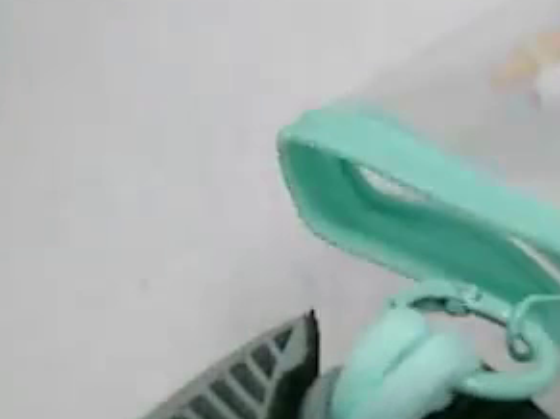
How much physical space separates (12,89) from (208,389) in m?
0.339

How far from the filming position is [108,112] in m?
0.396

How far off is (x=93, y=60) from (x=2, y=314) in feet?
0.394

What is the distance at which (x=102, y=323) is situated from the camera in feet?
1.253

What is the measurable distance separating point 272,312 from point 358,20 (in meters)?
0.122

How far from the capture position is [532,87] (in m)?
0.311

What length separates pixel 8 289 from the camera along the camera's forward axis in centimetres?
40.7

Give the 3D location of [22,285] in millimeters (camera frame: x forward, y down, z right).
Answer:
(404, 33, -113)

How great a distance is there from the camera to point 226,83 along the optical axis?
14.57 inches

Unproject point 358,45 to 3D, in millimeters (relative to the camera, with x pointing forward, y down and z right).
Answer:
(344, -66, 31)

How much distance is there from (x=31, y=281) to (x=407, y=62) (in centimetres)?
19.3

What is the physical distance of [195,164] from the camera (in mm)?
372

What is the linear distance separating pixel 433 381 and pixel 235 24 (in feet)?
0.937

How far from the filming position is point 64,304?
39.2 cm

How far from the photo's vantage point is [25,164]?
412 millimetres

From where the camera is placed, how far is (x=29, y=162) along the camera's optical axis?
0.411 m

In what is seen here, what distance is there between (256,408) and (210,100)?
0.899 ft

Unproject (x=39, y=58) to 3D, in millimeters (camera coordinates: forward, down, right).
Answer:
(417, -70, -110)
